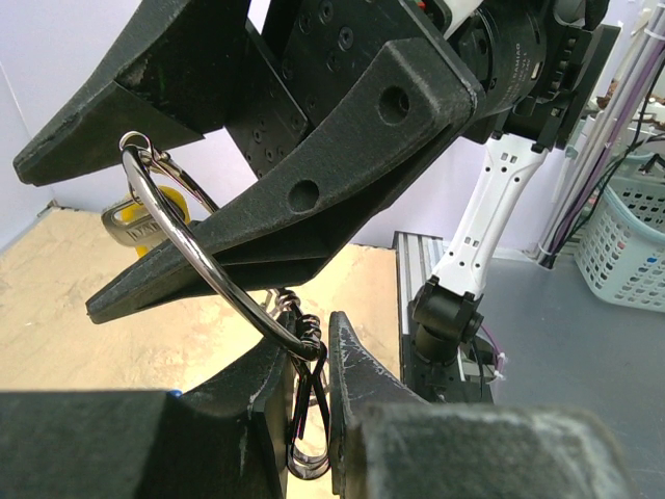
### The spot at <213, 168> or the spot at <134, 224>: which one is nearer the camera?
The spot at <134, 224>

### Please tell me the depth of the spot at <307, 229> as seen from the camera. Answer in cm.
13.8 cm

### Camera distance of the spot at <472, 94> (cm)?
8.9 cm

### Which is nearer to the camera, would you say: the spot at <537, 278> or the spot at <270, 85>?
The spot at <270, 85>

